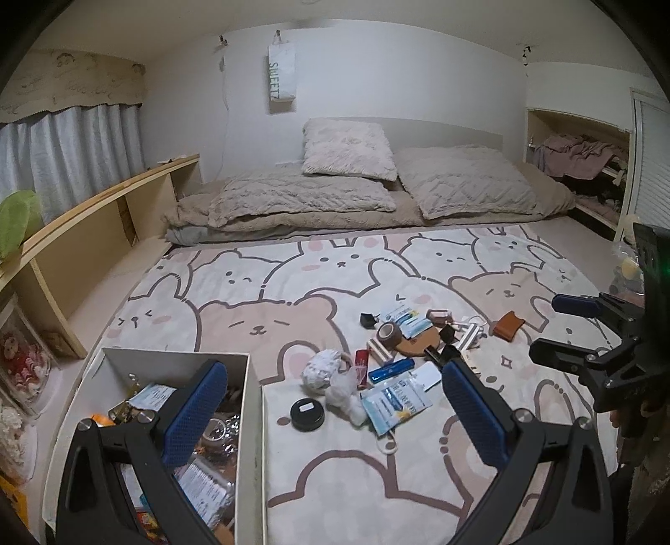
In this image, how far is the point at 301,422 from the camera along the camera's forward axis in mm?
325

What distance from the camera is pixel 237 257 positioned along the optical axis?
0.749m

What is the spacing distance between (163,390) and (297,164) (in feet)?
3.600

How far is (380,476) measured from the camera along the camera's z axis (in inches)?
10.19

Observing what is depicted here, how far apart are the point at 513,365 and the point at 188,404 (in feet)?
1.632

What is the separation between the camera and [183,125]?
94.1 cm

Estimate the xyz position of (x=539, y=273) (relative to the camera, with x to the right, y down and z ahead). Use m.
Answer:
(0.638, -0.042, 0.600)

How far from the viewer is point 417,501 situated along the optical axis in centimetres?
22.1

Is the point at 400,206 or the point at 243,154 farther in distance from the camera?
the point at 243,154

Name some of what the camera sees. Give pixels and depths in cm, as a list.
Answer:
- folded futon (368, 209): 89.2 cm
- cartoon bear rug (335, 294): 60.5 cm

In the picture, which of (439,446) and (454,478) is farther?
(439,446)

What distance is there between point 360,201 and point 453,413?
0.758m

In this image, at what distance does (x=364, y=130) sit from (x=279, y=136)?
414 millimetres

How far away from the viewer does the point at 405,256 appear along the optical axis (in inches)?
28.36

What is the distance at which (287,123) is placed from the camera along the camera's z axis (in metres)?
1.040

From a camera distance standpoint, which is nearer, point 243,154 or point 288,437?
point 288,437

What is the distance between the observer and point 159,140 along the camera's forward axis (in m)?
0.950

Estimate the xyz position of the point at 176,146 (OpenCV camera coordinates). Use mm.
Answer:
(-800, -722, 999)
